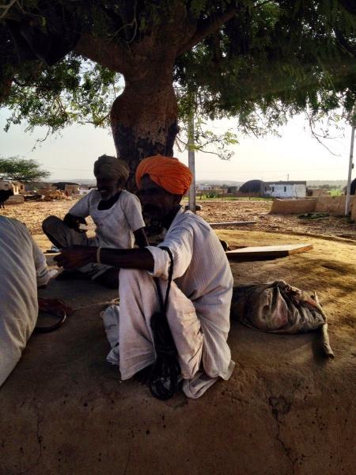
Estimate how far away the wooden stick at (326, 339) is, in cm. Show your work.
Edges: (324, 323), (331, 358)
Physical size ≈ 26.9 cm
Size in pixels = √((331 - 324)² + (358 - 323)²) = 36 px
Focal length ≈ 380 px
Depth = focal length · physical size / size in pixels = 380 · 26.9 / 36 = 283.9 cm
